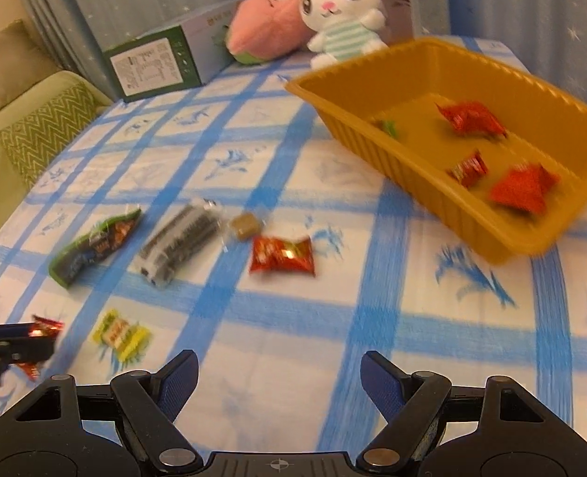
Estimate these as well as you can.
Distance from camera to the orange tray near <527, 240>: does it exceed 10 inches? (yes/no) No.
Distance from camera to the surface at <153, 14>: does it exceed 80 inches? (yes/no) No.
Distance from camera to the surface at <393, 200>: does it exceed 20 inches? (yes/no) No.
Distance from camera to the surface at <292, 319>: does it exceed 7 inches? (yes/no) Yes.
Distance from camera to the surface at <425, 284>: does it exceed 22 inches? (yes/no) No.
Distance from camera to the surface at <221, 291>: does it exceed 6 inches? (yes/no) Yes.
